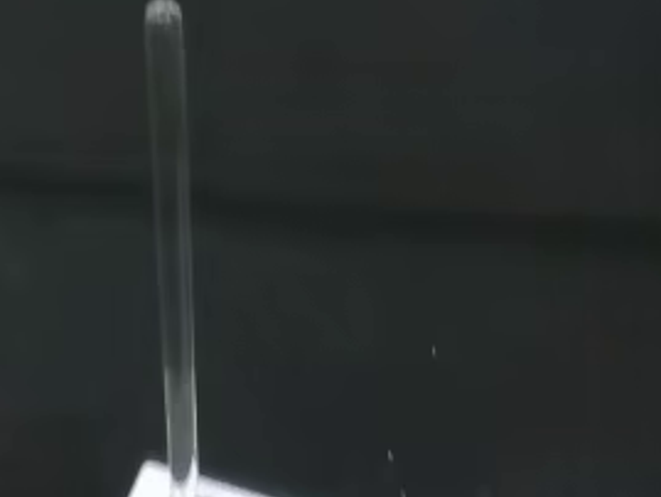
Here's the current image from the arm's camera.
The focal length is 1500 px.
Operator: Tell me if pixel 556,227 is beyond 28 cm from the camera.
Robot: Yes
Operator: How far is pixel 335,185 to pixel 190,139 in cm?
Robot: 6.8 cm
Operator: I need to know: is pixel 190,139 nearer the camera than pixel 374,466 is?
Robot: No
Operator: How far is pixel 448,471 from where the picture was taken in cm?
Robot: 54.2 cm
Operator: Guess how far pixel 335,185 is from the lens. Give it in cm.
Robot: 63.6 cm
